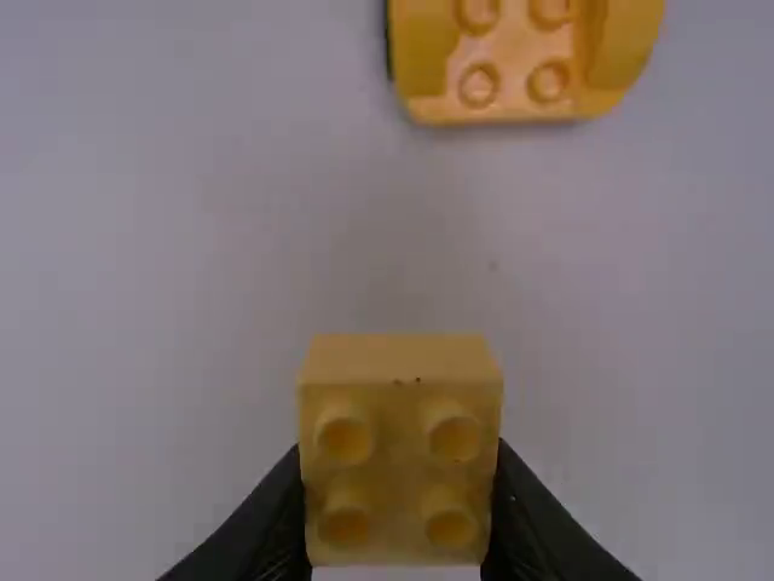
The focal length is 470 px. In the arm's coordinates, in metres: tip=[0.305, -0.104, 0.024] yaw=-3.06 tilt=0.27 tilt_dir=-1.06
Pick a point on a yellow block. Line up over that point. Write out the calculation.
Yellow block: pixel (399, 364)
Where the gripper would land: (399, 466)
Error right in the picture ≈ 0.001 m
Error up in the picture ≈ 0.025 m
Picture right, in the arm's axes = (cos(yaw), sin(yaw)) = (cos(-3.06), sin(-3.06)) = (-0.997, -0.082)
Picture up, in the arm's axes = (-sin(yaw), cos(yaw)) = (0.082, -0.997)
Move = error right · picture right + error up · picture up = 0.001 · (-0.997, -0.082) + 0.025 · (0.082, -0.997) = (0.001, -0.025) m
Goal = tip + move = (0.305, -0.104) + (0.001, -0.025) = (0.306, -0.129) m
Length of the move = √(0.001² + (-0.025)²) = 0.025 m
Lined up already (within 0.02 m)? 0.025 ≥ 0.02, so no
